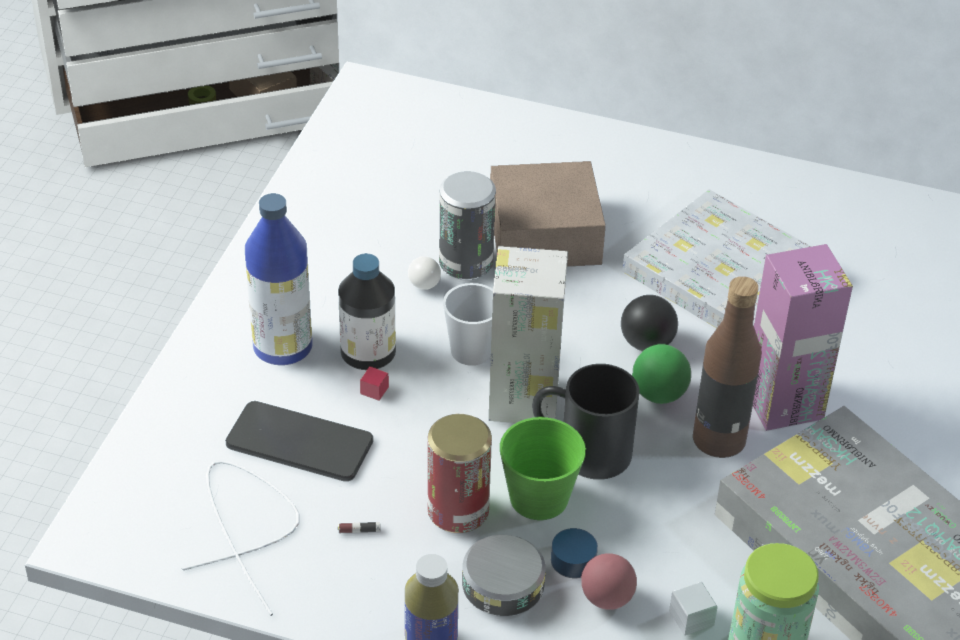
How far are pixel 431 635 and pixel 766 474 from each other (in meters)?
0.406

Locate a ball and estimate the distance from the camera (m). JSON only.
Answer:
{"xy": [662, 374], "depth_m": 2.100}

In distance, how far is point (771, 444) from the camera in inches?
82.88

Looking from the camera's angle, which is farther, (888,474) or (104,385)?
(104,385)

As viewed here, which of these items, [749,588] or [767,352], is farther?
[767,352]

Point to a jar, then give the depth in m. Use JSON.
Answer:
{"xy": [775, 595], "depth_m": 1.788}

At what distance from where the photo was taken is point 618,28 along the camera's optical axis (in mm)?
2421

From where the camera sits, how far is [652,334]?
7.091ft

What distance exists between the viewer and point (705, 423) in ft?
6.773

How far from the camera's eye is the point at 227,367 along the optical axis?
2173 mm

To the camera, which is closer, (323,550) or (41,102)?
(323,550)

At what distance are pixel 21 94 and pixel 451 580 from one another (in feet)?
6.748

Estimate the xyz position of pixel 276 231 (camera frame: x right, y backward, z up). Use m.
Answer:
(-0.221, -2.060, 0.096)

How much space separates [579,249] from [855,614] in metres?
0.608

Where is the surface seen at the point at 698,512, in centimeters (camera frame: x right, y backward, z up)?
(23.4, -203.2, -20.6)

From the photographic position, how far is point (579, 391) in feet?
6.771

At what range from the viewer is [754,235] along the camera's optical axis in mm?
2312

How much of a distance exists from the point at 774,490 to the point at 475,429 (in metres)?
0.321

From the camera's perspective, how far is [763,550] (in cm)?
182.7
